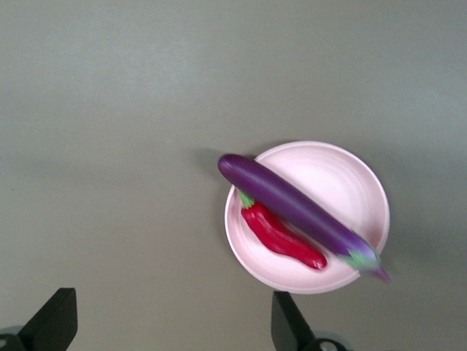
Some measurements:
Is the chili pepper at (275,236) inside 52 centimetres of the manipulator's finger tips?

yes

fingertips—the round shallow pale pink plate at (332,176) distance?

about 322 millimetres

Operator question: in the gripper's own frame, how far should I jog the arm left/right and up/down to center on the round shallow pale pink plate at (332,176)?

right 184 millimetres, then up 50 millimetres

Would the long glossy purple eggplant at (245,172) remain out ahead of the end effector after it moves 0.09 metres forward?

yes

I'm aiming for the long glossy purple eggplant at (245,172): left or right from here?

right

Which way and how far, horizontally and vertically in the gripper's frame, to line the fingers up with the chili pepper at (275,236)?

right 108 millimetres, then down 23 millimetres

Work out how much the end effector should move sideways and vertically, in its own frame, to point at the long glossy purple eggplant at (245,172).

right 66 millimetres, then up 57 millimetres

